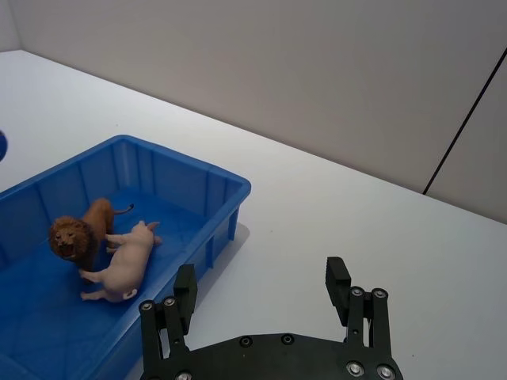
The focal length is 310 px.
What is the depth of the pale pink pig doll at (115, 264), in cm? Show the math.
Physical size: about 7.6 cm
Opposite edges: (100, 298), (134, 225)
Size in pixels = sqrt((134 - 100)^2 + (298 - 225)^2) = 81 px
Depth = focal length * physical size / size in pixels = 310 * 7.6 / 81 = 29.1 cm
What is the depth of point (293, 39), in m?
0.475
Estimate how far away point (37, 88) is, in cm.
60.7
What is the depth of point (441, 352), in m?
0.284
